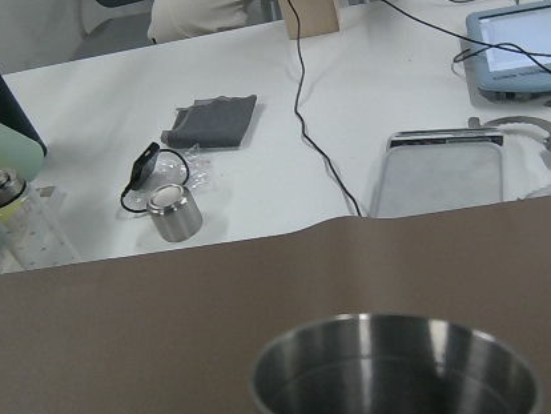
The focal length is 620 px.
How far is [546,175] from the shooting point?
70.3cm

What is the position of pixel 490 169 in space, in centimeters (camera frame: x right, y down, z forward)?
(24.3, -4.2, 68.3)

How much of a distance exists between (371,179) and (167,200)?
0.26 metres

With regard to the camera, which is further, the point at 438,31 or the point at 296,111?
the point at 438,31

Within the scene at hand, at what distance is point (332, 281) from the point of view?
0.53m

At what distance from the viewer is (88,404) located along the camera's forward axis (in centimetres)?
51.2

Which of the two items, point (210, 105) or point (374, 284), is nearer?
point (374, 284)

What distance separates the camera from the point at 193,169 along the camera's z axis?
89.5 cm

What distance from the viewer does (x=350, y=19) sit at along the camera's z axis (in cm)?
111.5

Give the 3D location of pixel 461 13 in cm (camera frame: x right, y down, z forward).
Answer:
(31.7, -33.1, 103.1)

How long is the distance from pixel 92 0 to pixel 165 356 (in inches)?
83.17

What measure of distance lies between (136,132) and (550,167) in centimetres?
62.9

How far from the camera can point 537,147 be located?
0.74 meters

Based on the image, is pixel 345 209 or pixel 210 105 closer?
pixel 345 209

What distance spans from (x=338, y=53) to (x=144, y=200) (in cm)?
41.4

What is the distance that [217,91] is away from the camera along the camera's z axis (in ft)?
3.42

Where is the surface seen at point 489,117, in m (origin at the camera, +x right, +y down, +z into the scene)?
(0.286, -0.120, 0.807)

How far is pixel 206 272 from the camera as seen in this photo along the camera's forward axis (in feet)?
1.92

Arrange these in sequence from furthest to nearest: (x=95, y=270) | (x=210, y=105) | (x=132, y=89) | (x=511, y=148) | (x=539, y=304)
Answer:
(x=132, y=89), (x=210, y=105), (x=511, y=148), (x=95, y=270), (x=539, y=304)

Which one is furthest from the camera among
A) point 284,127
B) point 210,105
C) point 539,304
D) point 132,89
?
point 132,89

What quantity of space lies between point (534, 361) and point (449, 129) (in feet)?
1.33

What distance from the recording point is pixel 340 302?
1.689 feet

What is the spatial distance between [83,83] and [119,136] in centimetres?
24.0
